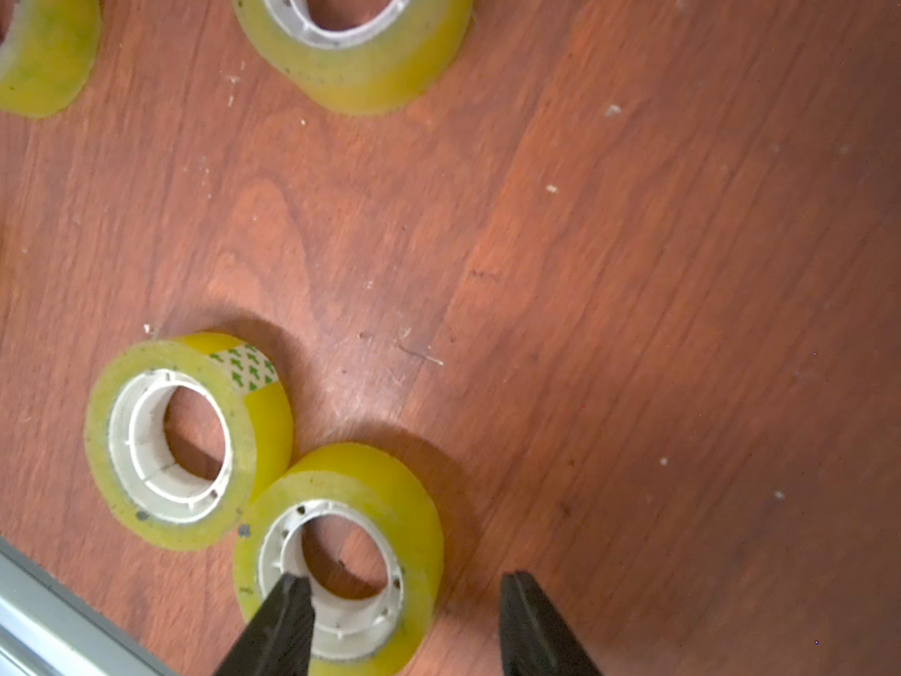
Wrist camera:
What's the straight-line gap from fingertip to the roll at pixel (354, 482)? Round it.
3 cm.
